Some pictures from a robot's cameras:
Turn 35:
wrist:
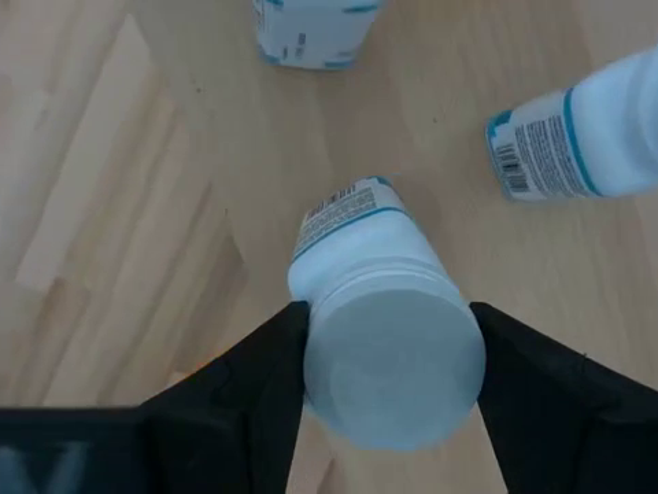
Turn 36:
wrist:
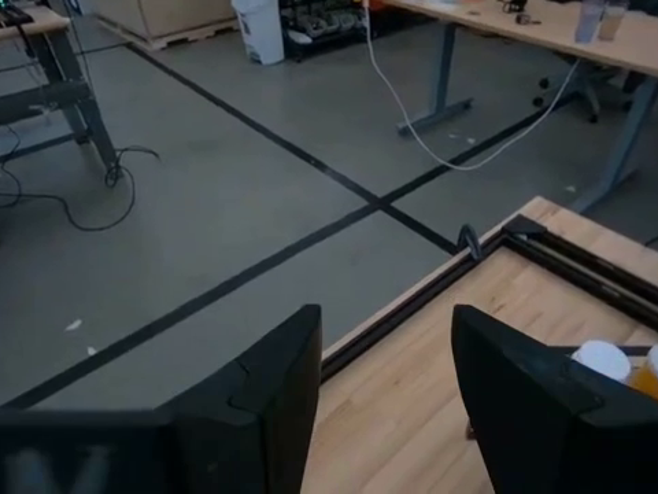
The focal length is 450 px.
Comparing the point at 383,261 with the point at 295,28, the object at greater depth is the point at 295,28.
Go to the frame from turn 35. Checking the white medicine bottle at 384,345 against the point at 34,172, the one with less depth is the white medicine bottle at 384,345.
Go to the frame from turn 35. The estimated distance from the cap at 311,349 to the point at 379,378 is 15 mm.
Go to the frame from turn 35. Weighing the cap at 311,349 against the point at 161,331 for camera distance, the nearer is the cap at 311,349.
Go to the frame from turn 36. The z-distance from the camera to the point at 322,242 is 2139 mm.
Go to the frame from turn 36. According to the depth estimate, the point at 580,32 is 1969 mm from the camera.
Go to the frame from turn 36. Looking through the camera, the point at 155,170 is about 2666 mm away.
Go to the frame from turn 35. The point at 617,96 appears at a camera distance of 112 mm.
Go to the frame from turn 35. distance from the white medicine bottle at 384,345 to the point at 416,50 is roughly 132 mm
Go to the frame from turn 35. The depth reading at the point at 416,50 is 174 mm.
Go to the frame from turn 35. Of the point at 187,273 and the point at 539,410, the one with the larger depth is the point at 187,273.
